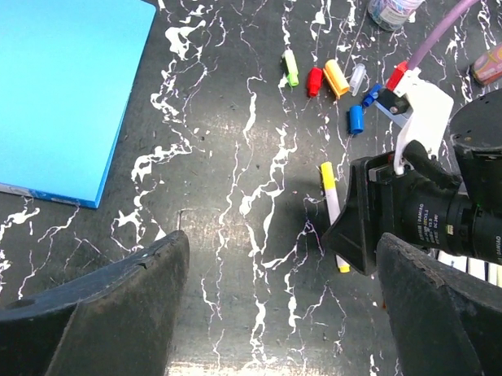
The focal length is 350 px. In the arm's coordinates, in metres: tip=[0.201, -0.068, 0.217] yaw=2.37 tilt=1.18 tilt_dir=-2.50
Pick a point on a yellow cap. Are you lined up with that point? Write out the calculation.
Yellow cap: pixel (333, 72)
Spot straight below the gripper: (208, 271)
Gap right in the image ≈ 0.130 m
Gap up in the image ≈ 0.232 m
Image right, in the arm's axes = (cos(yaw), sin(yaw)) = (cos(2.37), sin(2.37)) = (-0.717, 0.697)
Image up, in the arm's axes = (-sin(yaw), cos(yaw)) = (-0.697, -0.717)
Move = gap right × image right + gap up × image up = 0.130 × (-0.717, 0.697) + 0.232 × (-0.697, -0.717) = (-0.255, -0.076) m
Target = tip + move = (0.201, -0.068) + (-0.255, -0.076) = (-0.054, -0.144) m
Distance to move = √((-0.255)² + (-0.076)²) = 0.266 m
Lined up (within 0.02 m)? 0.266 ≥ 0.02, so no
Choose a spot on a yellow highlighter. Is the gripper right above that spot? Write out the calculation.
Yellow highlighter: pixel (328, 175)
Spot straight below the gripper: (208, 271)
Gap right in the image ≈ 0.126 m
Gap up in the image ≈ 0.109 m
Image right, in the arm's axes = (cos(yaw), sin(yaw)) = (cos(2.37), sin(2.37)) = (-0.717, 0.697)
Image up, in the arm's axes = (-sin(yaw), cos(yaw)) = (-0.697, -0.717)
Move = gap right × image right + gap up × image up = 0.126 × (-0.717, 0.697) + 0.109 × (-0.697, -0.717) = (-0.166, 0.010) m
Target = tip + move = (0.201, -0.068) + (-0.166, 0.010) = (0.035, -0.058) m
Distance to move = √((-0.166)² + 0.010²) = 0.166 m
Lined up (within 0.02 m)? 0.166 ≥ 0.02, so no
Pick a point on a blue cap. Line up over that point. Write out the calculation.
Blue cap: pixel (357, 110)
Spot straight below the gripper: (208, 271)
Gap right in the image ≈ 0.163 m
Gap up in the image ≈ 0.192 m
Image right, in the arm's axes = (cos(yaw), sin(yaw)) = (cos(2.37), sin(2.37)) = (-0.717, 0.697)
Image up, in the arm's axes = (-sin(yaw), cos(yaw)) = (-0.697, -0.717)
Move = gap right × image right + gap up × image up = 0.163 × (-0.717, 0.697) + 0.192 × (-0.697, -0.717) = (-0.251, -0.024) m
Target = tip + move = (0.201, -0.068) + (-0.251, -0.024) = (-0.050, -0.092) m
Distance to move = √((-0.251)² + (-0.024)²) = 0.252 m
Already lined up (within 0.02 m)? 0.252 ≥ 0.02, so no
